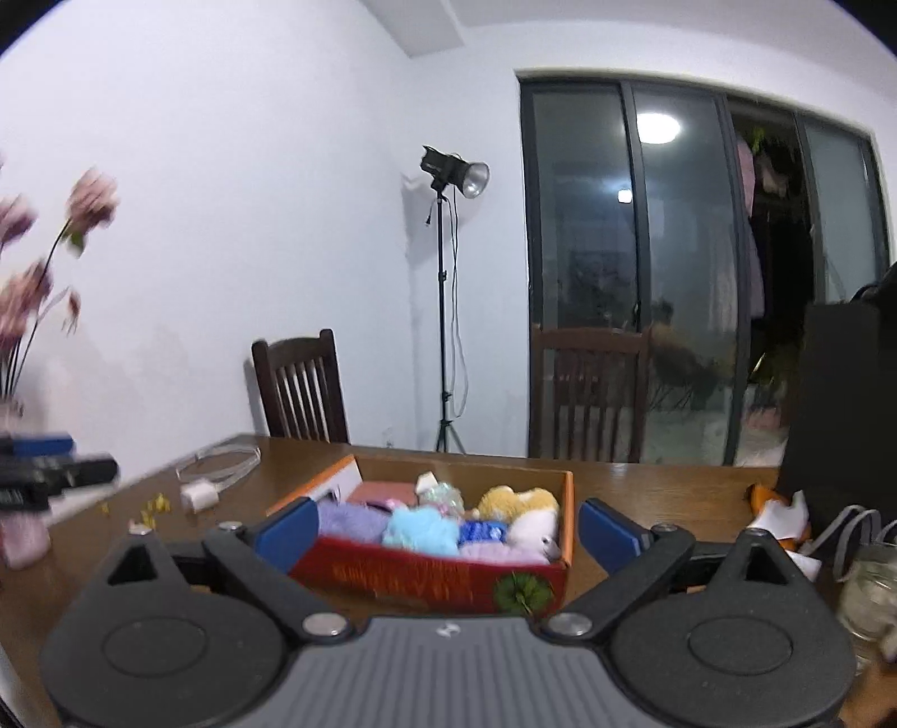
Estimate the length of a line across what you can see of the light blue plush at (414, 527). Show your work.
True span ≈ 7.8 cm
Edges: (388, 522), (458, 537)
Span in pixels = √((458 - 388)² + (537 - 522)²) = 72 px
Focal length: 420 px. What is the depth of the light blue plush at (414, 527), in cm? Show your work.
Depth = focal length × true span / span in pixels = 420 × 7.8 / 72 = 45.5 cm
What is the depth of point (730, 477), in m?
0.627
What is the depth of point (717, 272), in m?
1.782
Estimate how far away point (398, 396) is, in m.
2.048
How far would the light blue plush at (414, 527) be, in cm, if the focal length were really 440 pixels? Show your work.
Depth = focal length × true span / span in pixels = 440 × 7.8 / 72 = 47.7 cm
